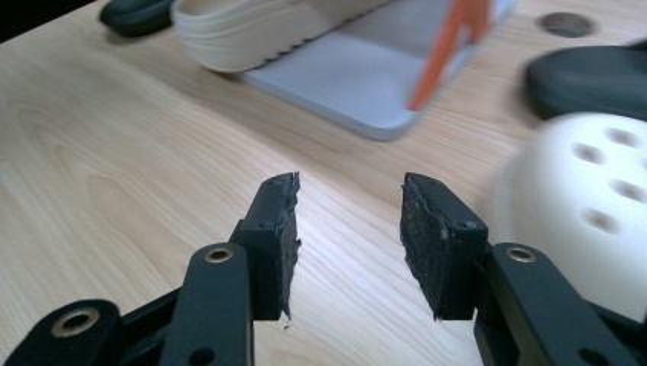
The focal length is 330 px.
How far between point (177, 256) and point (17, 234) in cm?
12.7

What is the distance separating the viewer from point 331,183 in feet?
0.752

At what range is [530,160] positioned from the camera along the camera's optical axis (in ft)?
0.519

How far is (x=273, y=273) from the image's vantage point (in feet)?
0.246

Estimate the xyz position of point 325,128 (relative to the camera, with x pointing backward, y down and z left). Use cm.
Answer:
(-26.4, -4.3, -0.2)

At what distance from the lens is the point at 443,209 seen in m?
0.078

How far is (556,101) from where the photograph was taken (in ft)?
0.745

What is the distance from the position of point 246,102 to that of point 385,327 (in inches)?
8.46

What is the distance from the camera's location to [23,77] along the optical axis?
36.3 centimetres

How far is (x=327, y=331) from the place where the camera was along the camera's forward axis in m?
0.171

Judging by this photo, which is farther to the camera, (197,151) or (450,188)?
(197,151)

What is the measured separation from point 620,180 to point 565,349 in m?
0.121

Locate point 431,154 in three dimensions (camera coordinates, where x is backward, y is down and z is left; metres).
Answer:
(-0.236, -0.020, -0.077)

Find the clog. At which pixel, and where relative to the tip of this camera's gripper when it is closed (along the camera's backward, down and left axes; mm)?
(586, 199), offset (-19, 0, -97)

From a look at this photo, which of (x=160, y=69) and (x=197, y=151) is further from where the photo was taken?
(x=160, y=69)

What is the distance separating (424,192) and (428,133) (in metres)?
0.175

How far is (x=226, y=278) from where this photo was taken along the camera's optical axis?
64 millimetres
